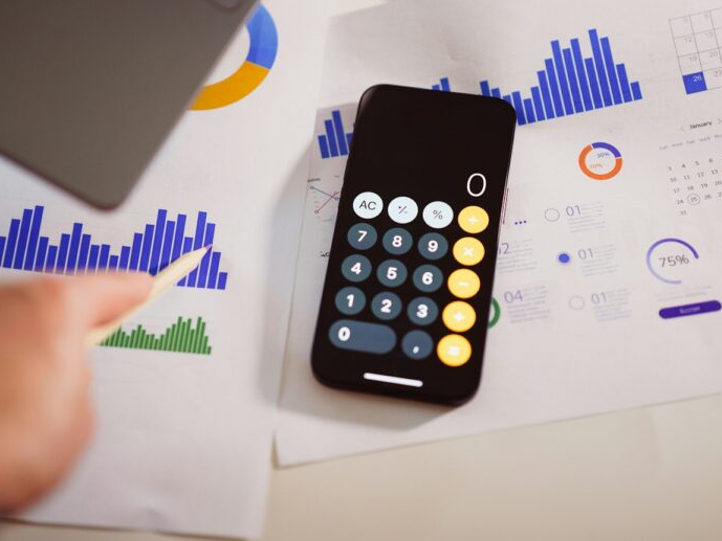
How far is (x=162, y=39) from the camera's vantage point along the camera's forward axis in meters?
0.36

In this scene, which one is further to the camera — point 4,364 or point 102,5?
point 102,5

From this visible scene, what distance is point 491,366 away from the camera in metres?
0.44

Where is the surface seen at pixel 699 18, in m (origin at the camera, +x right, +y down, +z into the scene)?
(0.23, -0.17, 0.50)

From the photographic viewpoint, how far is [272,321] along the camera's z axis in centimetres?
45

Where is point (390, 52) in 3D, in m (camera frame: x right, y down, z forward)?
(0.02, -0.15, 0.51)

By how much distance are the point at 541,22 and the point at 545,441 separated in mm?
285

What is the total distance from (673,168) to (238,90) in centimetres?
29

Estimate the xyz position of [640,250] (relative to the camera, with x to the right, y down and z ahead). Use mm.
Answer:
(174, -12, 455)

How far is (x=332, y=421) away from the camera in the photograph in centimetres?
43

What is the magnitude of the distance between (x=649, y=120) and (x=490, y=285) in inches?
6.3

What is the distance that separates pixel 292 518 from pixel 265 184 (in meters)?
0.21

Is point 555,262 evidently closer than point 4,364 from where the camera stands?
No

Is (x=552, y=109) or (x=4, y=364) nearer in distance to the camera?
(x=4, y=364)

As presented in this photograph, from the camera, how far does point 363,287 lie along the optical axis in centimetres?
44

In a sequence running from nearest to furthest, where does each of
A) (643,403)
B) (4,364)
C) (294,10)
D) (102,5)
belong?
(4,364) < (102,5) < (643,403) < (294,10)

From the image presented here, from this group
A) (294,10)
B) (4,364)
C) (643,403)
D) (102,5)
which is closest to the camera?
(4,364)

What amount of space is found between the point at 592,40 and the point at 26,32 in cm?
36

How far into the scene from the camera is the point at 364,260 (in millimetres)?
450

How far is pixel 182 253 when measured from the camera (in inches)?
18.3

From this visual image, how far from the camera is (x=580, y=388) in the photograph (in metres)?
0.43

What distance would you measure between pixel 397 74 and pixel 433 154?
0.07 metres

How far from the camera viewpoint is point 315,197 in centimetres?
48
